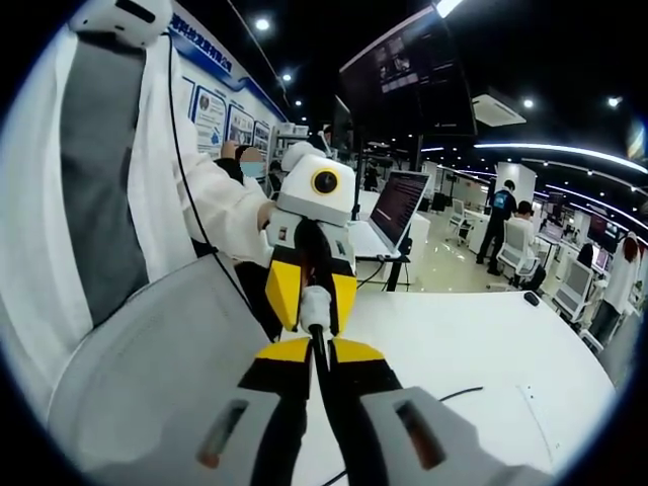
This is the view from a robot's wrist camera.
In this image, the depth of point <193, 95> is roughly 138.9 cm.
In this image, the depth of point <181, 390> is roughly 17.5 cm.
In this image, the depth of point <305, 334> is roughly 45.9 cm.
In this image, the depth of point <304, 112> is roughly 431.0 cm.
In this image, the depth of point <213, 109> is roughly 176.7 cm.
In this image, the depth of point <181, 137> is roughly 27.5 cm.
